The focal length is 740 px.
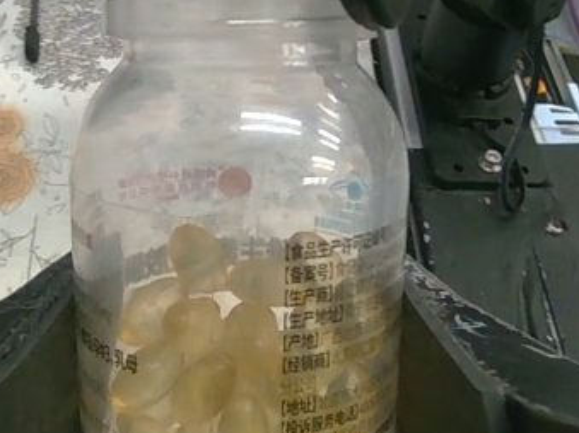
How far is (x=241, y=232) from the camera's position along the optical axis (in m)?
0.092

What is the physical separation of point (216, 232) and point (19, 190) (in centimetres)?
36.1

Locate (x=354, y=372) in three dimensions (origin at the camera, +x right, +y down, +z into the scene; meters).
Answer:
(0.009, 0.021, 0.101)

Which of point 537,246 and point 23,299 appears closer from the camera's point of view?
point 23,299

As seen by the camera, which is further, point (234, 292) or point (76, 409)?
point (76, 409)

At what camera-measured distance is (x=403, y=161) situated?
0.107 meters

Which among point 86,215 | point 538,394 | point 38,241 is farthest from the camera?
point 38,241

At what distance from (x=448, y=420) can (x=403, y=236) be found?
27 millimetres

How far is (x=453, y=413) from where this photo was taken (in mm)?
90

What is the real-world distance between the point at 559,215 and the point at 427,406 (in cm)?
36.8

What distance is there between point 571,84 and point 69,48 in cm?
34.9

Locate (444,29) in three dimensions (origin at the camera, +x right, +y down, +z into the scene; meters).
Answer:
(0.096, -0.117, 0.456)

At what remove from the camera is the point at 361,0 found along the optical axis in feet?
0.281

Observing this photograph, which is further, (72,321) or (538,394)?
(72,321)

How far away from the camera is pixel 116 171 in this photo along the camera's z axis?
95 millimetres

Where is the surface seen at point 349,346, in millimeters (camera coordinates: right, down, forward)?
(8, 17, 100)

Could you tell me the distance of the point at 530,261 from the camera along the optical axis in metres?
0.422

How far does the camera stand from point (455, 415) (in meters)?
0.090

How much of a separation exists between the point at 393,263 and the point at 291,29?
0.036m

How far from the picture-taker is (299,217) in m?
0.093

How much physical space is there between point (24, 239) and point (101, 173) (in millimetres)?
330

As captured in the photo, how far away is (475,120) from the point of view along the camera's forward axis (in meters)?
0.470

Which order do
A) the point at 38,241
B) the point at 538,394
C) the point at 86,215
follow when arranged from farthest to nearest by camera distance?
the point at 38,241
the point at 86,215
the point at 538,394
